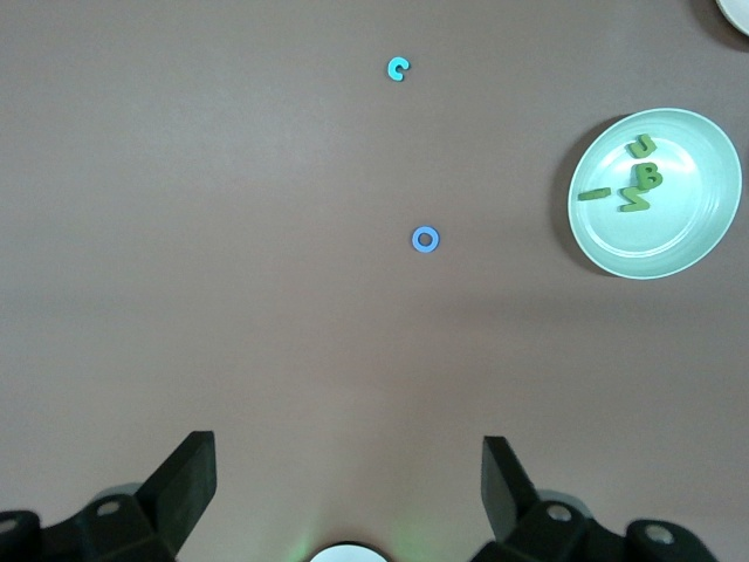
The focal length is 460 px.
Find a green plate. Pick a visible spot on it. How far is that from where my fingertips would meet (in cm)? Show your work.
Where the fingertips would meet: pixel (349, 457), depth ~ 16.4 cm
Green plate: pixel (633, 240), depth ~ 56.2 cm
Forward = object depth - fingertip depth = 56.2 - 16.4 = 39.8 cm
Right of the fingertips ~ 32.9 cm
Down from the fingertips ~ -11.9 cm
Distance = sqrt(forward**2 + right**2 + down**2) = sqrt(39.8**2 + 32.9**2 + (-11.9)**2) = 53.0 cm
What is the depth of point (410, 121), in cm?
54.6
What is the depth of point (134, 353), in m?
0.634
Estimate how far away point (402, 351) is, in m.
0.618
